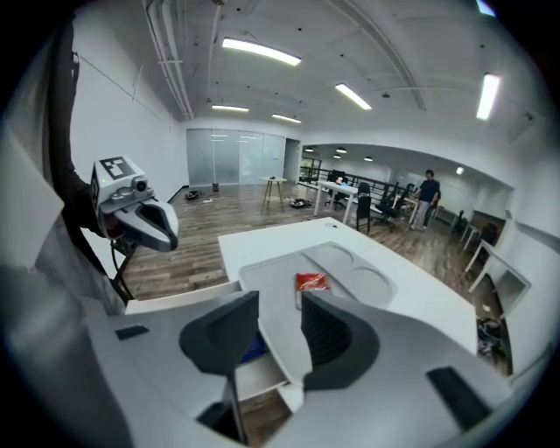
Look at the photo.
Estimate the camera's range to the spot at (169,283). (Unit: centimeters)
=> 99.9 cm
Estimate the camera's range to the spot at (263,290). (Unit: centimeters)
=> 18.8 cm
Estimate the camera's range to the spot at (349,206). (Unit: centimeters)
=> 205.4 cm
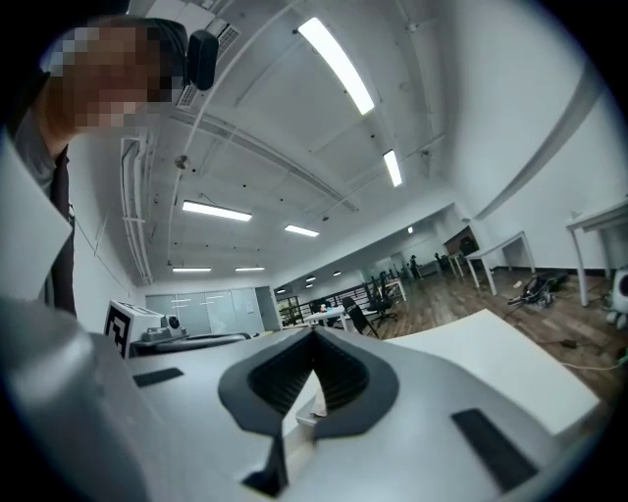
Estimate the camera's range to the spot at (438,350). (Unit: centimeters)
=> 36.5 cm
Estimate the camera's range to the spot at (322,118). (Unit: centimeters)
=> 180.6 cm
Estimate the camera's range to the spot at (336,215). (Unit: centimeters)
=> 485.7 cm
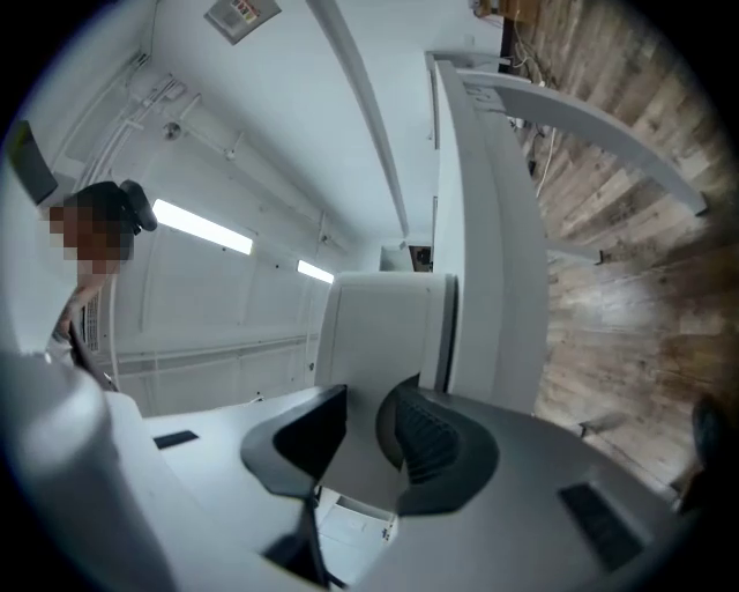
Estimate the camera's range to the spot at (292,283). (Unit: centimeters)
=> 342.3 cm
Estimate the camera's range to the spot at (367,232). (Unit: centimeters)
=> 436.0 cm
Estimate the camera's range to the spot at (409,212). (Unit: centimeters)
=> 335.9 cm
